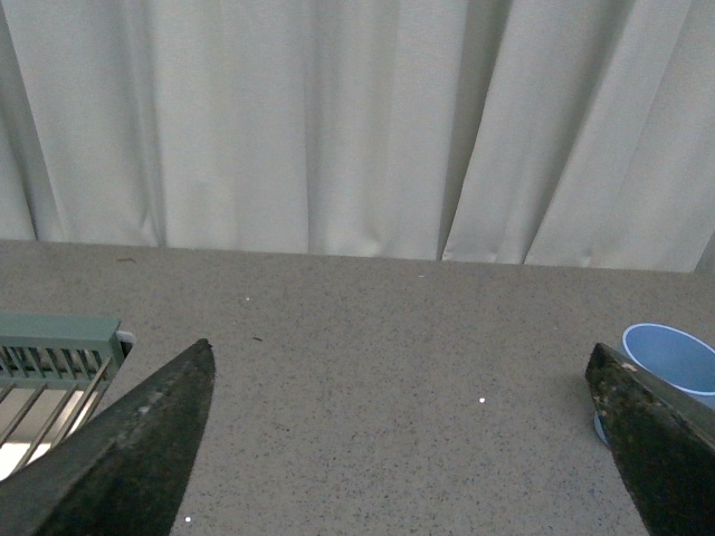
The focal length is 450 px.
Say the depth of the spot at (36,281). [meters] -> Around 0.568 m.
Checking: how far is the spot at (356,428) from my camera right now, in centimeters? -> Around 41.1 cm.
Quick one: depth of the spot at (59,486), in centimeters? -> Around 6.0 cm.
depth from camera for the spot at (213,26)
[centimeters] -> Around 48.9 cm.
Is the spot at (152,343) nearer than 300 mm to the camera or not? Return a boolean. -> False
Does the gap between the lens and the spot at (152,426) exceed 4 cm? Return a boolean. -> True
